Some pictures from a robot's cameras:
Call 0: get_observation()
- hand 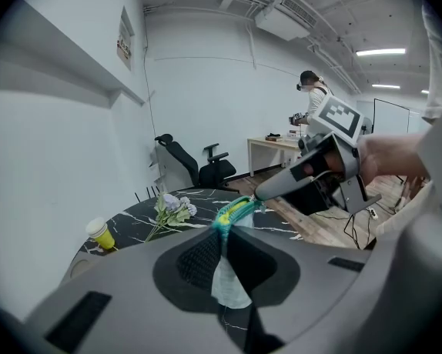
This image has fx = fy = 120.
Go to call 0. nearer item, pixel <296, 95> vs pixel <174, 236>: pixel <174, 236>
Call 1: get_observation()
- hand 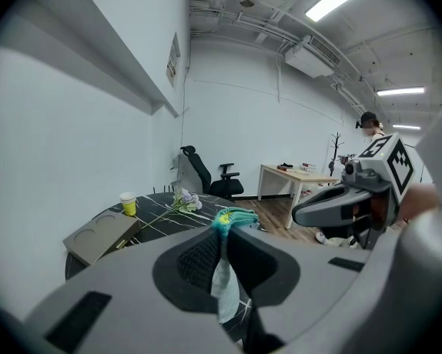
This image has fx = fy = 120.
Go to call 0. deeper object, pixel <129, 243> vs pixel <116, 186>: pixel <116, 186>
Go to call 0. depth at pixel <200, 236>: 3.3 in
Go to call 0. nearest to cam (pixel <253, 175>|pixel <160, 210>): pixel <160, 210>
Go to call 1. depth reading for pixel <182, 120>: 64.7 in
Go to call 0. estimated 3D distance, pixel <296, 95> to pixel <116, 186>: 130.5 in
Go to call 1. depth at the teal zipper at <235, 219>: 4.6 in
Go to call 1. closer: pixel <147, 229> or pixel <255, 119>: pixel <147, 229>
